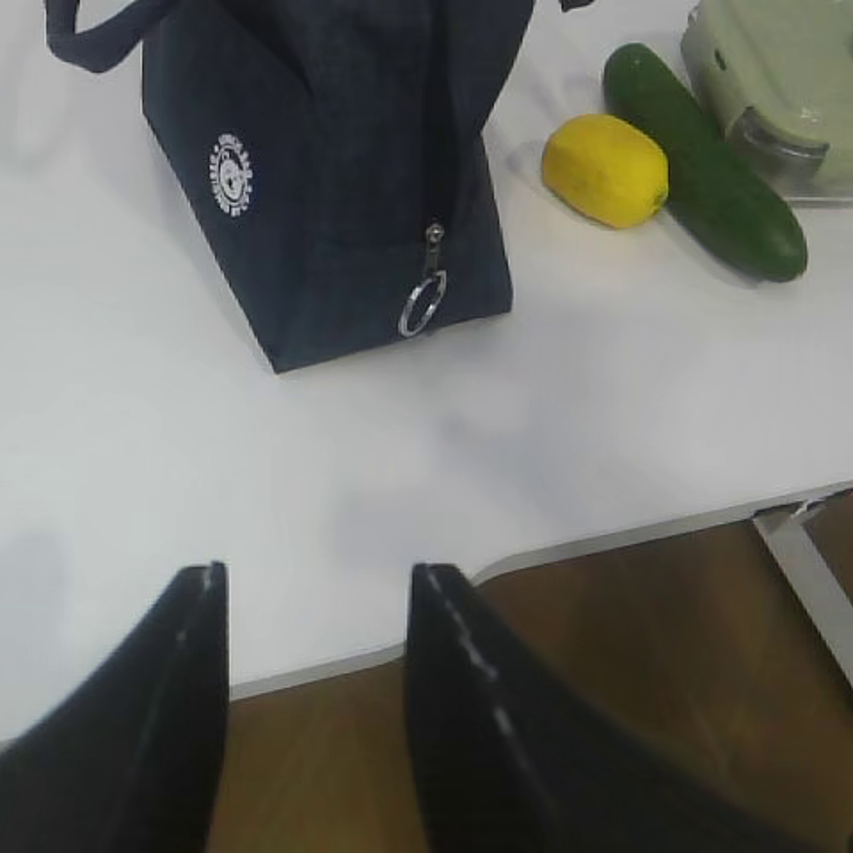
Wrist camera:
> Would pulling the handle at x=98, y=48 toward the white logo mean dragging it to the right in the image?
yes
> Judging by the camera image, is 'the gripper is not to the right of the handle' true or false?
false
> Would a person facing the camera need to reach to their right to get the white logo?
yes
